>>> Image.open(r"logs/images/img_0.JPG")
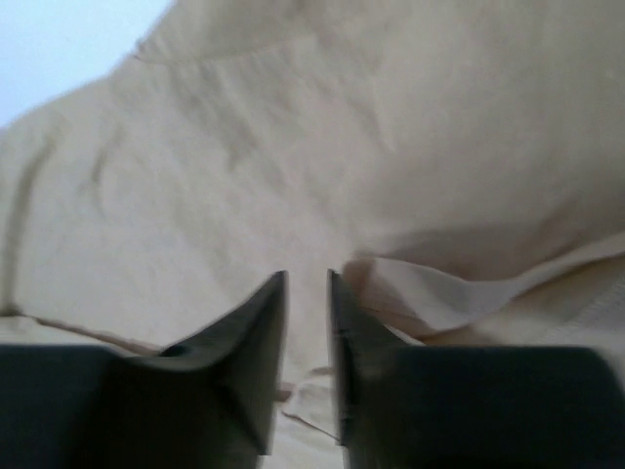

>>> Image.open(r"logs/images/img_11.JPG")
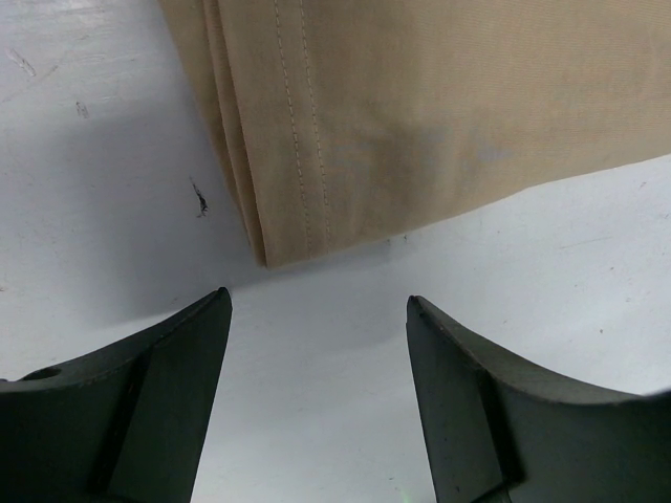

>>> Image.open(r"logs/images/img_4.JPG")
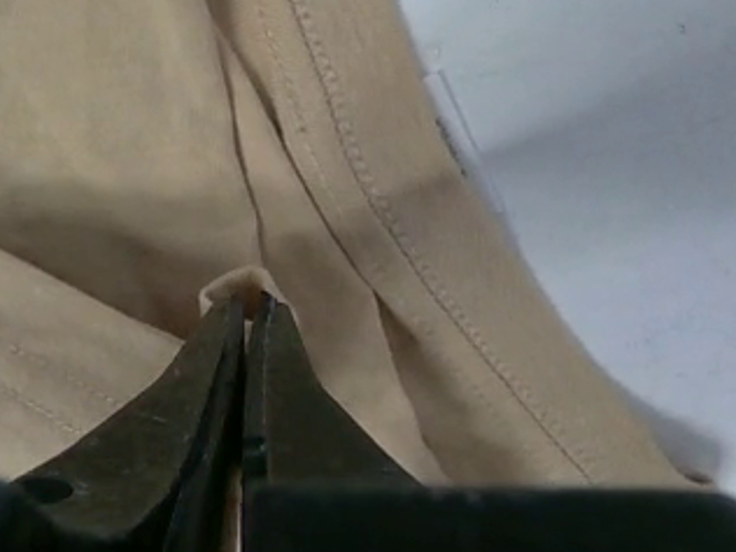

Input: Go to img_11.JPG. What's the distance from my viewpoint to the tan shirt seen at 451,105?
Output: approx. 0.130 m
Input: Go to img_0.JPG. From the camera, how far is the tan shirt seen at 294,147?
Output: approx. 0.188 m
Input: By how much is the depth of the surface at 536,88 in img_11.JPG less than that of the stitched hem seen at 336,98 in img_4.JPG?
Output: 0.038 m
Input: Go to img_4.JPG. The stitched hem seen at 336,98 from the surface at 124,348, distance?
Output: approx. 0.071 m
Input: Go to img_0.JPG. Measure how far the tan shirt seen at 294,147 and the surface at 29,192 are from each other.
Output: approx. 0.256 m
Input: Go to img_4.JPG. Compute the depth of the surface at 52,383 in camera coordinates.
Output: approx. 0.199 m
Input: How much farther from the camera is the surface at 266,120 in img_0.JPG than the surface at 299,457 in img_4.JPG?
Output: 0.106 m
